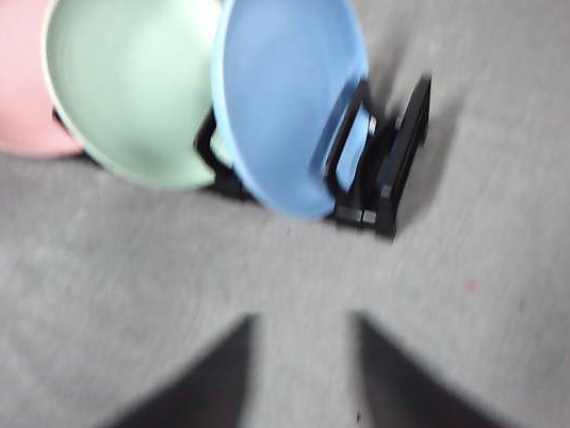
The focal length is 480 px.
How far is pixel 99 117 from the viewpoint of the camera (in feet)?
1.313

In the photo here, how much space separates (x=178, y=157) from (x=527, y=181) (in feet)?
1.007

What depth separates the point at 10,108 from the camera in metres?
0.475

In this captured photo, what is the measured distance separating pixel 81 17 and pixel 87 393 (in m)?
0.301

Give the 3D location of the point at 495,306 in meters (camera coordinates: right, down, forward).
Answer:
(0.161, 0.071, 0.363)

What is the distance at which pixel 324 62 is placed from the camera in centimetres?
41.2

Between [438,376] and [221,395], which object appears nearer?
[221,395]

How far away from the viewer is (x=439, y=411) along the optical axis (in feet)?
0.248

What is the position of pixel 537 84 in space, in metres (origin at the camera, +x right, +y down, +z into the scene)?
(0.241, -0.123, 0.452)

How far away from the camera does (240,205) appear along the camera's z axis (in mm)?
454

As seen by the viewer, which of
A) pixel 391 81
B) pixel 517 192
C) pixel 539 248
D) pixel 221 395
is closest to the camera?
pixel 221 395

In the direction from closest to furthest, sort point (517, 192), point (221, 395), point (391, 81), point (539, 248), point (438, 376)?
point (221, 395) → point (438, 376) → point (539, 248) → point (517, 192) → point (391, 81)

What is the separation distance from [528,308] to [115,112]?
36.7 centimetres

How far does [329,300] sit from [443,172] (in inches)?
6.15

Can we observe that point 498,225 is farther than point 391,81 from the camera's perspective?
No

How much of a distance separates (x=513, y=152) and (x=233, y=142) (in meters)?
0.264

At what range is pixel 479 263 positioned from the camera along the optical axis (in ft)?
1.253

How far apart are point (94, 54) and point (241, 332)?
35.5 cm

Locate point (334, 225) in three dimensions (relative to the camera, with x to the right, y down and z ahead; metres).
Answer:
(0.044, 0.010, 0.425)

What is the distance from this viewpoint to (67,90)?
38.0 cm

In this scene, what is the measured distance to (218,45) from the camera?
29.2 centimetres

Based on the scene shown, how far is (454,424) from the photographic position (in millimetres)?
72

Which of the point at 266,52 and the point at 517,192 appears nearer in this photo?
the point at 266,52
